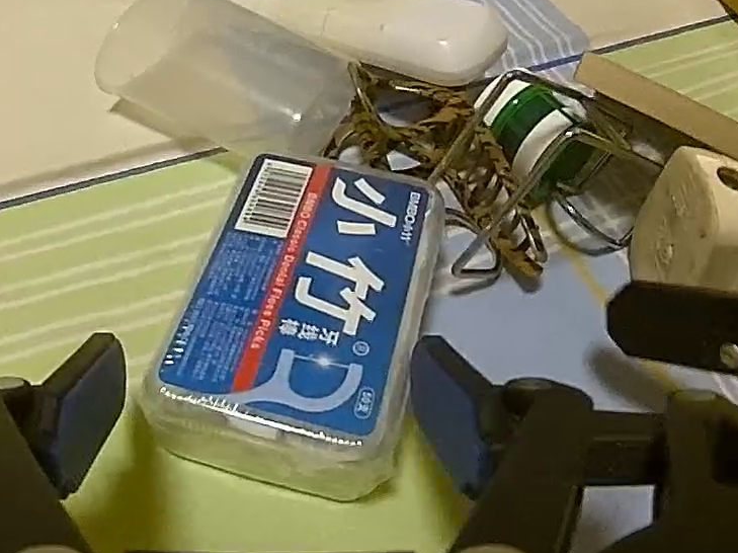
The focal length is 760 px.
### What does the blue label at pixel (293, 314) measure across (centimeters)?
4.8 cm

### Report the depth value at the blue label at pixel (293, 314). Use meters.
0.169 m

